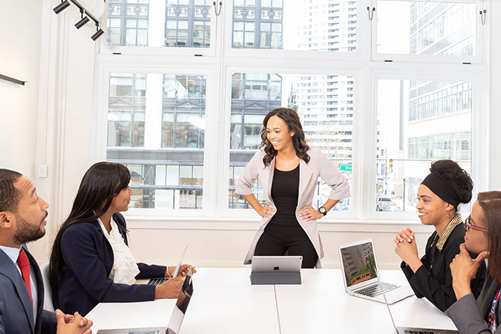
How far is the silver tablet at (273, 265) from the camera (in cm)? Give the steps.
Edge pixels: (251, 264), (302, 263)
True size ≈ 26.1 cm
Size in the image = √((302 − 251)² + (264 − 263)²) = 51 px
Focal length ≈ 420 px
Depth = focal length × true size ÷ size in the image = 420 × 26.1 ÷ 51 = 214.9 cm
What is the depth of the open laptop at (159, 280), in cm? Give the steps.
Edge pixels: (136, 282), (190, 240)
True size ≈ 35.2 cm
Size in the image = √((190 − 136)² + (282 − 240)²) = 68 px
Depth = focal length × true size ÷ size in the image = 420 × 35.2 ÷ 68 = 217.4 cm
